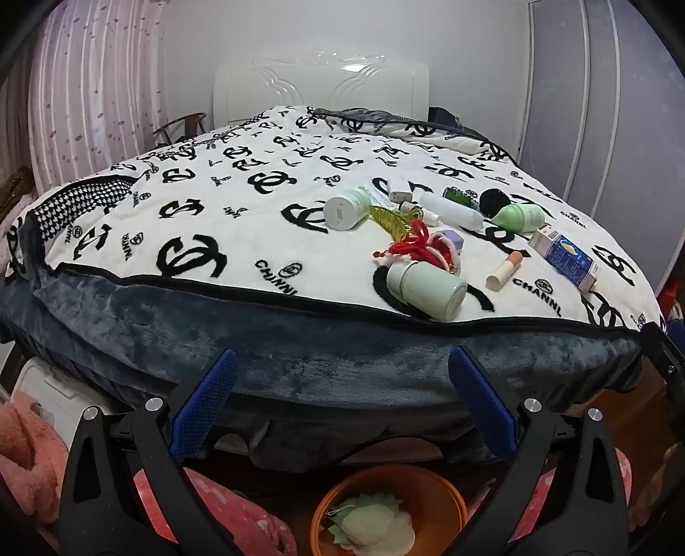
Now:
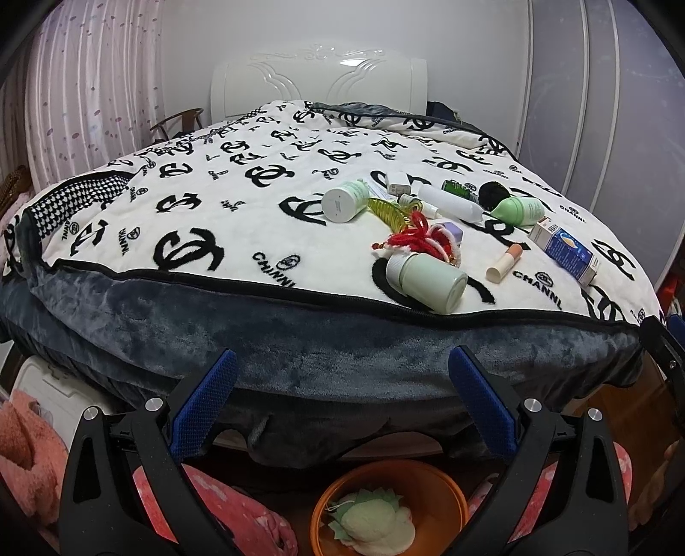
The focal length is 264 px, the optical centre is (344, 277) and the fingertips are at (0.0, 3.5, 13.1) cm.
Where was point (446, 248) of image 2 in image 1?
[446, 256]
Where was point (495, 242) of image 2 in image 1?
[495, 249]
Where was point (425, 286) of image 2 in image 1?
[425, 294]
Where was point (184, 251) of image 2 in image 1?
[187, 258]
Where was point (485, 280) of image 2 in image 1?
[485, 288]
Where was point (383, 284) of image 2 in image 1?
[384, 292]
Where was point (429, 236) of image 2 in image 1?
[429, 244]
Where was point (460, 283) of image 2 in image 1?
[460, 291]
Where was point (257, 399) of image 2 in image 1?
[257, 403]
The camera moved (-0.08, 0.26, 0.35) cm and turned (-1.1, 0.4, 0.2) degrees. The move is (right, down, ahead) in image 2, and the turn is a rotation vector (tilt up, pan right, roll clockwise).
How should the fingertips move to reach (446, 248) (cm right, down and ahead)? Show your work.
In image 1: (446, 256)
Lens distortion: small
Without the rotation = (446, 256) rotated by (1.1, -0.4, -0.2) degrees = (444, 251)
Parallax in y = 251 - 248 = 3 px, too small to triangulate
Depth ~ 23.4 cm
Right of the camera ~ 9.6 cm
Down from the camera ~ -2.8 cm
From the fingertips = (right, down, depth) - fingertips = (9.6, -2.8, 23.4) - (0.0, 3.5, 13.1) = (9.6, -6.3, 10.3) cm
Between the fingers? no
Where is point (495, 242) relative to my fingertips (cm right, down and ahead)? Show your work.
In image 1: (495, 249)
Lens distortion: too large to triangulate
Depth ~ 29.8 cm
Right of the camera ~ 19.4 cm
Down from the camera ~ -4.6 cm
From the fingertips = (right, down, depth) - fingertips = (19.4, -4.6, 29.8) - (0.0, 3.5, 13.1) = (19.4, -8.1, 16.7) cm
Between the fingers? no
